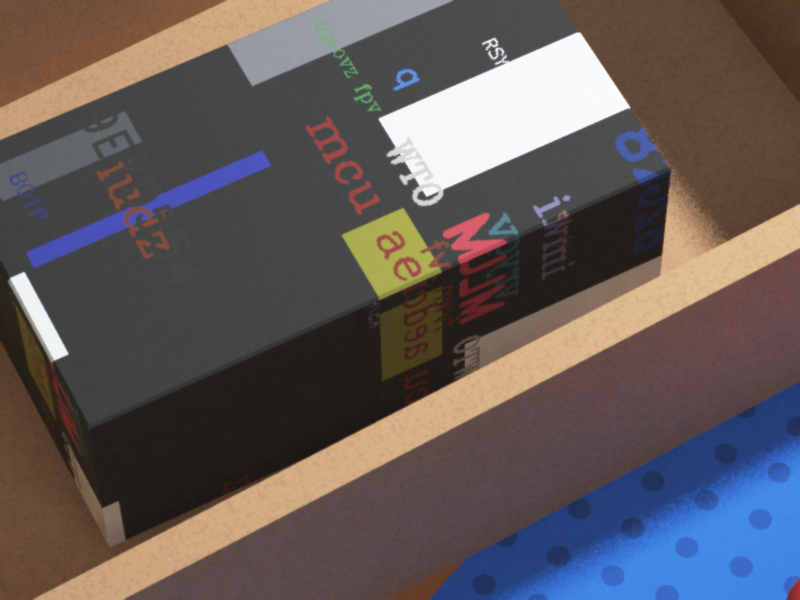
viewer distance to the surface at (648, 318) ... 85 cm.
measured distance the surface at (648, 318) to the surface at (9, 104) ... 22 cm.
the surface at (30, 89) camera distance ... 97 cm.
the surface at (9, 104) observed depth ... 97 cm.
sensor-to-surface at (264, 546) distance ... 83 cm.
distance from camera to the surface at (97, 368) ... 85 cm.
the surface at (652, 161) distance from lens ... 88 cm.
